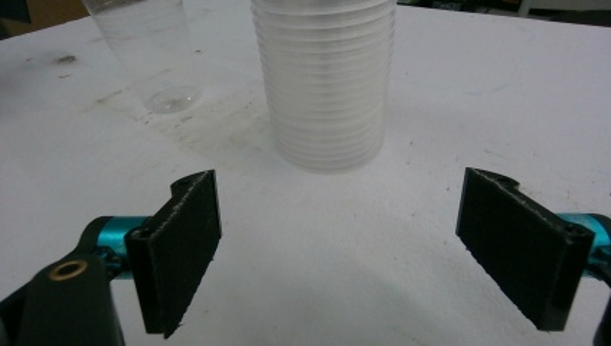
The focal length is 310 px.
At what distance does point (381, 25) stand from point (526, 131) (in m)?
0.125

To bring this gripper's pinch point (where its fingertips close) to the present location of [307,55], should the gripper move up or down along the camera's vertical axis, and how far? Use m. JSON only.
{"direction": "up", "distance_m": 0.059}

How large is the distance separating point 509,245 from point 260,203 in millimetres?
116

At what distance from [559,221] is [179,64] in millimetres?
240

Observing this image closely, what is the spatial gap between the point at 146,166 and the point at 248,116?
0.258 feet

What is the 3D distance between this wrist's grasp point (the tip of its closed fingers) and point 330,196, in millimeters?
54

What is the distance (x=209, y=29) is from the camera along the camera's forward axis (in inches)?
16.01

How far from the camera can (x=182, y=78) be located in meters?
0.239

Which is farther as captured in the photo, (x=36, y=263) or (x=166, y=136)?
(x=166, y=136)

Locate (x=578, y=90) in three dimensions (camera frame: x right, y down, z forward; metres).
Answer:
(0.199, -0.060, 0.226)

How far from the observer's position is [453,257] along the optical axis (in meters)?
0.134

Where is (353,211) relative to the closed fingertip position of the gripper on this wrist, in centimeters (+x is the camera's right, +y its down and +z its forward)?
(1.6, 1.3, 4.5)

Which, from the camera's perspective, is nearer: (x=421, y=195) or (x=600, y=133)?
(x=421, y=195)

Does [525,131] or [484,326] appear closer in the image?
[484,326]

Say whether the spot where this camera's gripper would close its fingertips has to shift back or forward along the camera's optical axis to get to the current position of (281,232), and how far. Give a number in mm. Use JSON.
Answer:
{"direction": "forward", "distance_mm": 39}

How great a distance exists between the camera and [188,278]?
0.077 m

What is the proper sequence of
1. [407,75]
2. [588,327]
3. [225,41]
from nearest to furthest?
[588,327] < [407,75] < [225,41]

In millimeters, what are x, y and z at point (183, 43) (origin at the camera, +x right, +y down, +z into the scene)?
(-90, -95, 231)

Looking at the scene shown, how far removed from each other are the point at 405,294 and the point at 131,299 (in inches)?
4.11

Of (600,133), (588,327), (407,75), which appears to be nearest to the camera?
(588,327)

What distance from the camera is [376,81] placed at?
156mm

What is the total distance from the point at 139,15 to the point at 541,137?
0.863ft

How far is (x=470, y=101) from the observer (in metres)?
0.225

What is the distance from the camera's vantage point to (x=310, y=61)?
141mm

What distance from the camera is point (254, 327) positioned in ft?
0.389

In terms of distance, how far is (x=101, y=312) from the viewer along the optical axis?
4.7 centimetres

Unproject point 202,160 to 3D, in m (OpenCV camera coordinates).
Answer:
(-0.065, -0.007, 0.198)
